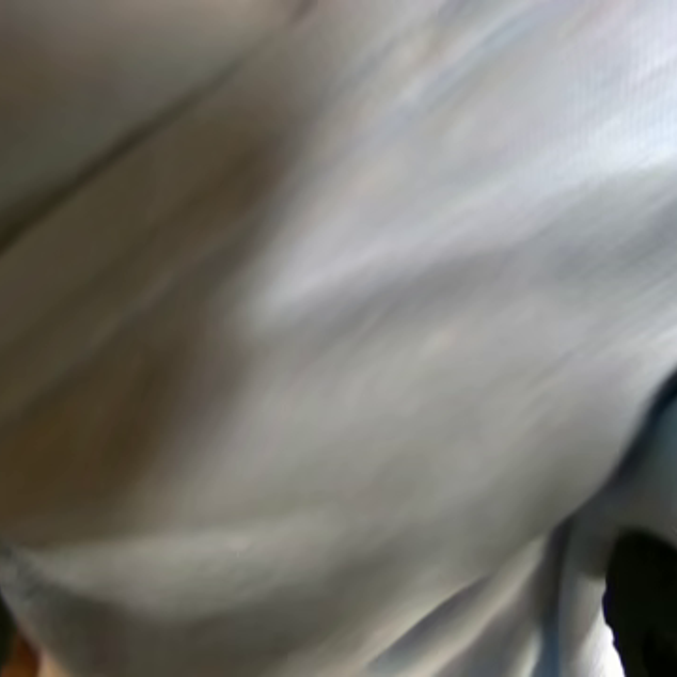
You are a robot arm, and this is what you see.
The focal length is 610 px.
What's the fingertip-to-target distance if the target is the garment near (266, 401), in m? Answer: The fingertips are 0.032 m from the garment near (266, 401).
